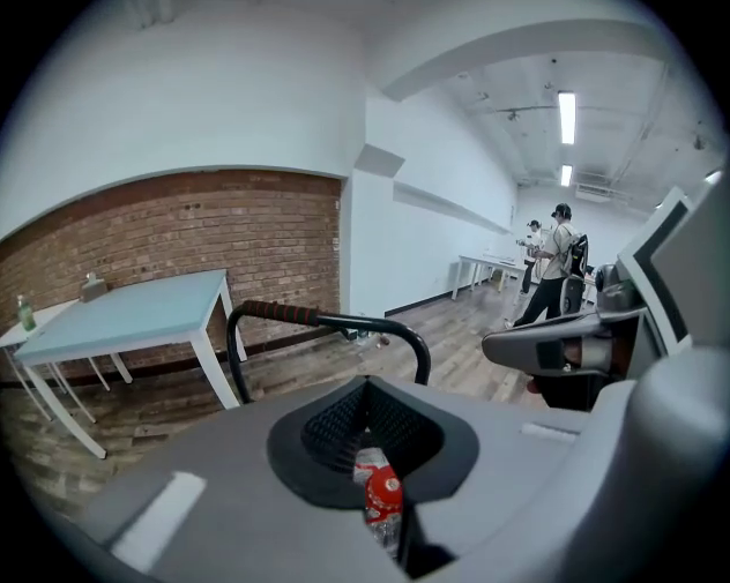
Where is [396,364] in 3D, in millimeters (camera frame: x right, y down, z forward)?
(255, 585, 1319)

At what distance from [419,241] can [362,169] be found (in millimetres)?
1153

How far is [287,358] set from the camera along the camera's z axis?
1.286 metres

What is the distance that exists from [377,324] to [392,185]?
4.697ft

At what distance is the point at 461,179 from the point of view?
2.015m

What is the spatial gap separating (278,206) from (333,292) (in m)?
0.847

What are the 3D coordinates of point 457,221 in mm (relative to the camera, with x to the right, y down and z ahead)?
(1446, -1098, 2407)

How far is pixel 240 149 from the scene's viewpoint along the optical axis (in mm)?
718

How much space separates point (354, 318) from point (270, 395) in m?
1.050

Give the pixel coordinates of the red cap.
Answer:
(382, 491)

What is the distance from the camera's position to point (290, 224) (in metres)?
1.173

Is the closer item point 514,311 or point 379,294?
point 379,294

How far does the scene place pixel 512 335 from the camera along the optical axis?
10.8cm

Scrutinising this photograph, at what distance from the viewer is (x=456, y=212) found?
7.672 ft

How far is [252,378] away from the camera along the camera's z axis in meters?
1.040

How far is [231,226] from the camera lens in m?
0.943

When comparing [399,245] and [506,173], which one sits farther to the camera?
[506,173]

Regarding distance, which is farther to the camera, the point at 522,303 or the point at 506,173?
the point at 506,173
